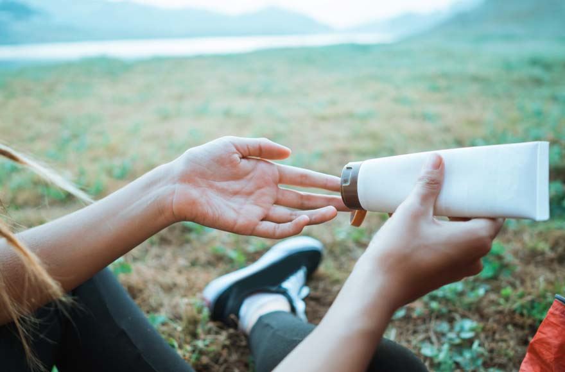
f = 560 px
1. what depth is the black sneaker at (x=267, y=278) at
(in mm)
815 mm
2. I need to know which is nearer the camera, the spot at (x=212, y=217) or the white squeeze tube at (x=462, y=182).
the white squeeze tube at (x=462, y=182)
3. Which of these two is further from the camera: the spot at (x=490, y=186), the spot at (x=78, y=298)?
the spot at (x=78, y=298)
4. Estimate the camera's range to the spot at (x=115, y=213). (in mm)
580 mm
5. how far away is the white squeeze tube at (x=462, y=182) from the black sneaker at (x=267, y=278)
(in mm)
393 mm
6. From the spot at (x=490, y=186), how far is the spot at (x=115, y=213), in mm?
365 mm
